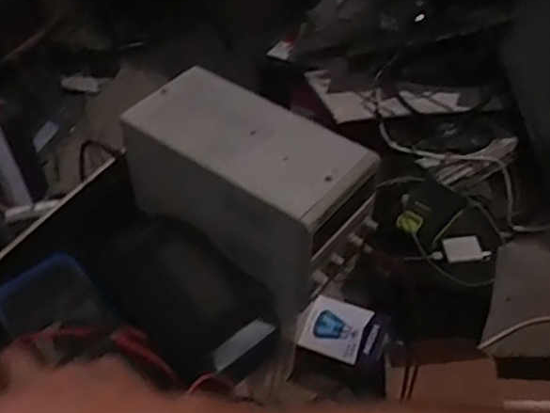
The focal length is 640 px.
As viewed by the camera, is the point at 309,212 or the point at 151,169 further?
the point at 151,169

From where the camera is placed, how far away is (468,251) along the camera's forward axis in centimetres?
93.1

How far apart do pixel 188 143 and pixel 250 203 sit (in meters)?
0.101

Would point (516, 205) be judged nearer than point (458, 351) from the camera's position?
No

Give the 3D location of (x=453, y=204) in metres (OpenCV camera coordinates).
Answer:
(0.271, -0.003, 0.972)

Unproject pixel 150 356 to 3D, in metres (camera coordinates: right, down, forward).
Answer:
(-0.117, 0.141, 0.601)

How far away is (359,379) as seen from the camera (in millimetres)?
933

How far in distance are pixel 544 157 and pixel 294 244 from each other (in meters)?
0.739

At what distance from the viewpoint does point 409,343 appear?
3.004 feet

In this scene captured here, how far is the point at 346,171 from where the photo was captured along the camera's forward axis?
25.24 inches

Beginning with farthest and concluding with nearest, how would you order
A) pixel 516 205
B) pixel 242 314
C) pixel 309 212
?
pixel 516 205 → pixel 242 314 → pixel 309 212

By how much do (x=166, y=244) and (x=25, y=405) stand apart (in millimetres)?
419

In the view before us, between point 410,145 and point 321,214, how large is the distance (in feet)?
1.669

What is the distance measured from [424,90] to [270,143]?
513 millimetres

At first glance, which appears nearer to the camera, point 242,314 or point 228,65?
point 242,314

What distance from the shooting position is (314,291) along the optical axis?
67.1cm

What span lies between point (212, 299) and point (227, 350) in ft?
0.238

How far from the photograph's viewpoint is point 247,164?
0.641 meters

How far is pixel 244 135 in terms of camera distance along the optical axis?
0.682 metres

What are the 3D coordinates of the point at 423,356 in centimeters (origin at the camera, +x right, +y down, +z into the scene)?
(21.2, 21.4, 91.7)

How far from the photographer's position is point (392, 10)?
106.1 centimetres

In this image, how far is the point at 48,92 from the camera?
1.426 metres

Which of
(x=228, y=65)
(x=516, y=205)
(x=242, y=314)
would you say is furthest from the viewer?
(x=228, y=65)
